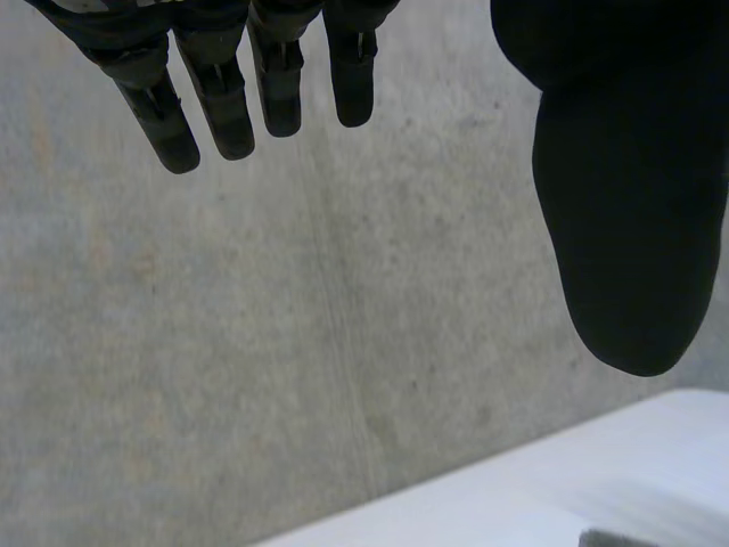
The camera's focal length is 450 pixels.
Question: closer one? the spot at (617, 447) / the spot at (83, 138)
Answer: the spot at (83, 138)

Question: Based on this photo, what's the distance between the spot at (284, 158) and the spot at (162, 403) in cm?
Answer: 38.9 centimetres

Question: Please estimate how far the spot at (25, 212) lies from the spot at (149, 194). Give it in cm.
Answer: 14.9 centimetres

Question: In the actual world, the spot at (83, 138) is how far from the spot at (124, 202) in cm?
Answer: 10.0 centimetres

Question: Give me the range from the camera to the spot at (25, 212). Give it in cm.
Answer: 57.0 centimetres

